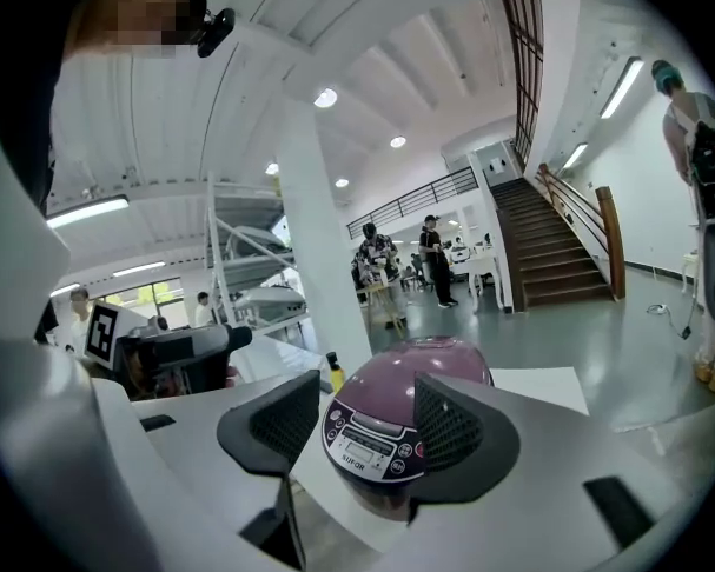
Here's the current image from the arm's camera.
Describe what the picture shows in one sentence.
A gripper's two black fingertips are in front of a purple rice cooker on a white surface, in a large white room with a staircase, shelving and several people in the background.
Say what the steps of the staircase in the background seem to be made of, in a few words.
Brown wood
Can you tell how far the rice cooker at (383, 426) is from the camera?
The rice cooker at (383, 426) sits about 0.19 m away.
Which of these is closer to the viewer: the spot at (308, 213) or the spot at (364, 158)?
Going with the spot at (308, 213).
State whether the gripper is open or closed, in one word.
Open
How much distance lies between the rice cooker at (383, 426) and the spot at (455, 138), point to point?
Just about 8.00 m.
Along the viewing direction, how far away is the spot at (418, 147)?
5.63 m.
